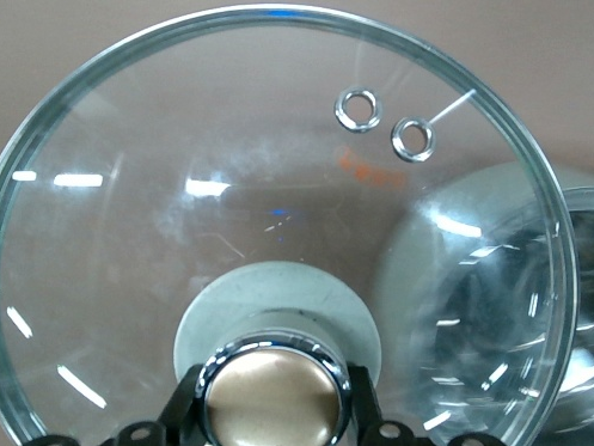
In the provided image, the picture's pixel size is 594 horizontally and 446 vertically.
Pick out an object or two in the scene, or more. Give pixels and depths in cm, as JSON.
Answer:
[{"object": "lid knob", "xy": [275, 403], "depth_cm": 13.0}]

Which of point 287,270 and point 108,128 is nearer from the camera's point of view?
point 287,270

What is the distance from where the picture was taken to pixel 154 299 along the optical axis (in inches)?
7.99

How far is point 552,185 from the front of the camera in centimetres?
16.9

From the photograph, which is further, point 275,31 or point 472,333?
point 275,31

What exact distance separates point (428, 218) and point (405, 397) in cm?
8.8

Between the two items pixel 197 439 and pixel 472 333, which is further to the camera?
pixel 472 333

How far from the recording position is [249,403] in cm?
13.0

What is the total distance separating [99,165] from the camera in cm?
20.5

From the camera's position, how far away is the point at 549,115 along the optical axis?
39.8cm

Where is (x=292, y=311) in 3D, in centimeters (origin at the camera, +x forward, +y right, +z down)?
(15.2, -0.1, 2.9)

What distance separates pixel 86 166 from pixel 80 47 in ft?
0.857

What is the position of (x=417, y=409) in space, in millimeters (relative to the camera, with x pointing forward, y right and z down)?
(223, 58, 90)

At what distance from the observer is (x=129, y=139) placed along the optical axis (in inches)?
9.18

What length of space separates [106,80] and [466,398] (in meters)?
0.207

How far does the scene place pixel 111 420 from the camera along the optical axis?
0.677 ft

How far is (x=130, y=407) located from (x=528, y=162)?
0.195 meters

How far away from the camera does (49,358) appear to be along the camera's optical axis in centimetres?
19.7
